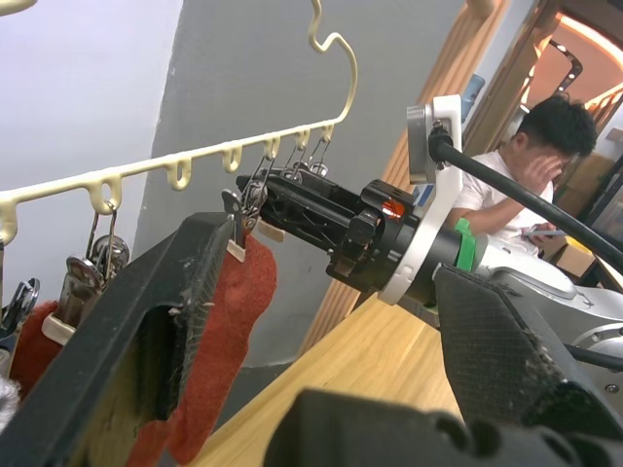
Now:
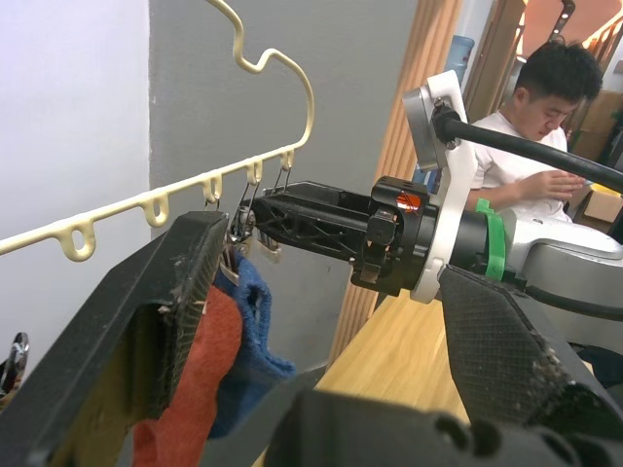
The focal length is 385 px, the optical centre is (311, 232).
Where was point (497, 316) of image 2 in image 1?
on the gripper
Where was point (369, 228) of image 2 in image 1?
moved
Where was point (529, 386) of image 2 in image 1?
on the gripper
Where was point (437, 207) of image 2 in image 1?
moved
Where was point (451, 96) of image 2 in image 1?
moved
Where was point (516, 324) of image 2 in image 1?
on the gripper
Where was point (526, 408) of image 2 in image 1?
on the gripper
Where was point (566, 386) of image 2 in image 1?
on the gripper
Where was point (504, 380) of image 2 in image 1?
on the gripper
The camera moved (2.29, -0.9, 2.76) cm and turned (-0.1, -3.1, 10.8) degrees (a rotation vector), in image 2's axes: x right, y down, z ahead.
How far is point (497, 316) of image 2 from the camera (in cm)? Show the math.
Match in image 1: it moves with the camera, so can't triangulate
Depth by eye ~ 7.6 cm
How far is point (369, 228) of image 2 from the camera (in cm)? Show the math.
Match in image 1: it moved, so can't triangulate
Depth by eye ~ 16.7 cm
